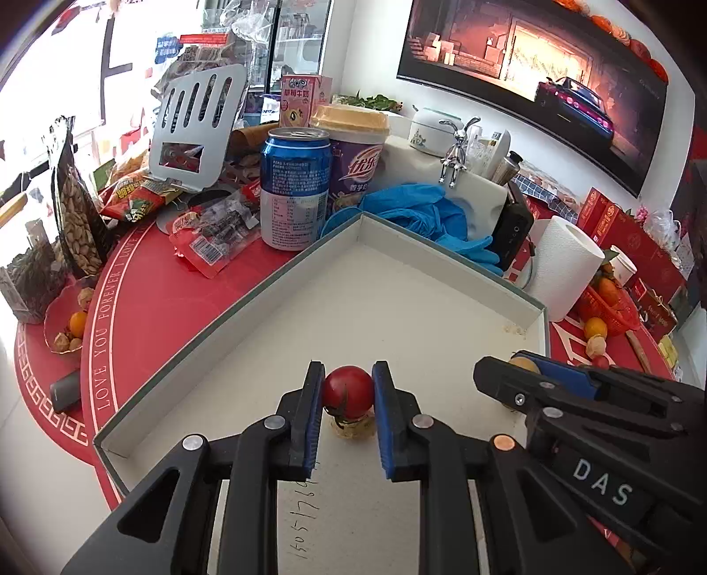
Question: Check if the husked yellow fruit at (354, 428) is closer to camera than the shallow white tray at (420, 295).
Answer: Yes

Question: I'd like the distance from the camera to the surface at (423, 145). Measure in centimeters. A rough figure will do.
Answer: About 25 centimeters

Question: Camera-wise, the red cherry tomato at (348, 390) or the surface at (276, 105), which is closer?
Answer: The red cherry tomato at (348, 390)

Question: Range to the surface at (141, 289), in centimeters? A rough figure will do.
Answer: About 20 centimeters

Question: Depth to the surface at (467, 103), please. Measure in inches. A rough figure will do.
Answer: About 51 inches

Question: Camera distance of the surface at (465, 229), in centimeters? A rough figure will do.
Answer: About 27 centimeters

